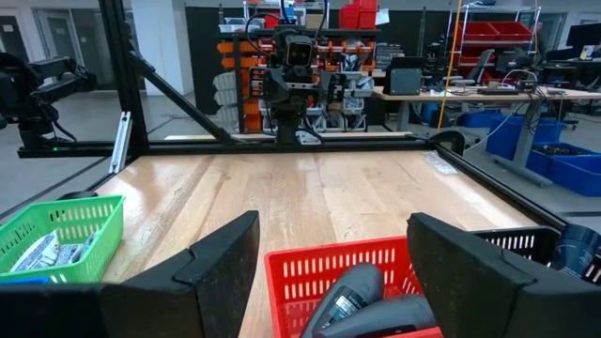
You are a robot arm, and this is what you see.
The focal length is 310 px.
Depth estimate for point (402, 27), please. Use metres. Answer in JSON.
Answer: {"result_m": 4.56}
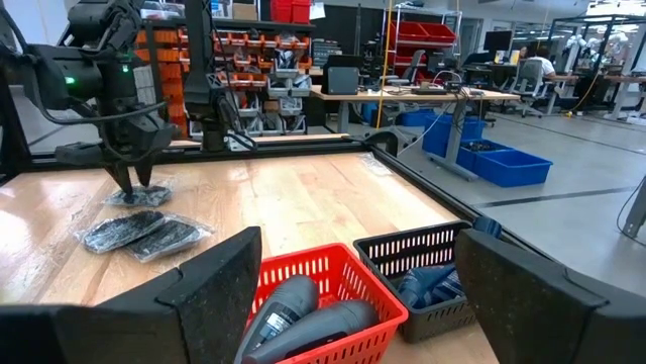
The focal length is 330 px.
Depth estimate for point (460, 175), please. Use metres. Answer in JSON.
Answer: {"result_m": 3.04}
